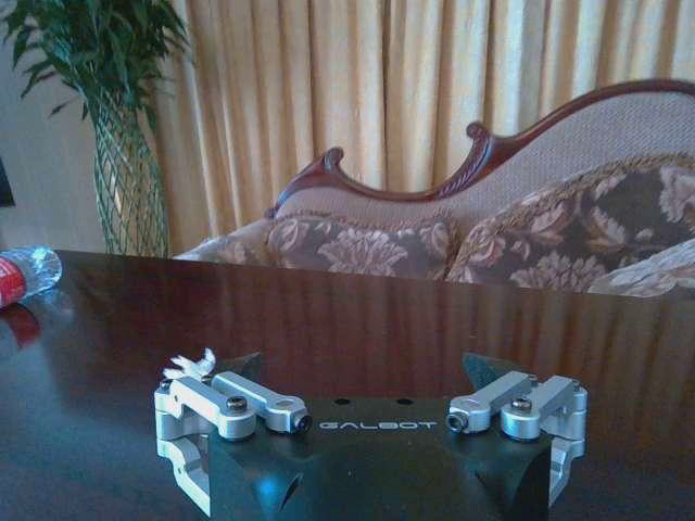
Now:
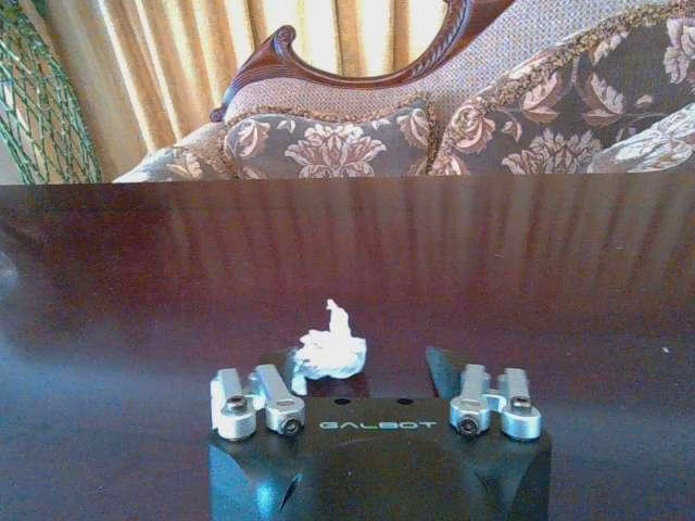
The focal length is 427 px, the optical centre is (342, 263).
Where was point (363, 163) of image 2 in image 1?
[385, 265]
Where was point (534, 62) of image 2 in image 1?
[543, 193]
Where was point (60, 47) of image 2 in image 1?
[161, 152]
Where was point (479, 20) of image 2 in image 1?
[500, 154]
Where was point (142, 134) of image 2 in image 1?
[210, 222]
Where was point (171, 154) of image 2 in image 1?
[223, 242]
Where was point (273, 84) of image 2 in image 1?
[319, 192]
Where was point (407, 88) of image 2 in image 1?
[435, 205]
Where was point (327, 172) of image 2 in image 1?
[353, 269]
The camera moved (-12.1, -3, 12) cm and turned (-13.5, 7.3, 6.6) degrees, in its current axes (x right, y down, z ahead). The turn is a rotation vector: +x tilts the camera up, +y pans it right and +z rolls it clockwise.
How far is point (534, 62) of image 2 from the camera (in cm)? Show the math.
Match in image 1: (543, 193)
Lens distortion: small
Corrected for the turn = (543, 193) rotated by (13.5, -7.3, -6.6) degrees = (477, 69)
Shift in x = 477 − 534 = -57 px
Pixels from centre = 477 − 342 = 135 px
Depth = (focal length × move right − pixels from centre × move ahead) / shift = (427 × (-12.1) − 135 × 12) / (-57) = (-5166.7 − 1620) / (-57) = -6786.7 / (-57) = 119.1 cm
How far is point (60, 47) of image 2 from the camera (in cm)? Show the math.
Match in image 1: (161, 152)
Lens distortion: small
Corrected for the turn = (161, 152) rotated by (13.5, -7.3, -6.6) degrees = (51, 52)
Shift in x = 51 − 60 = -9 px, too small to triangulate
Estimated depth ≈ 214.3 cm
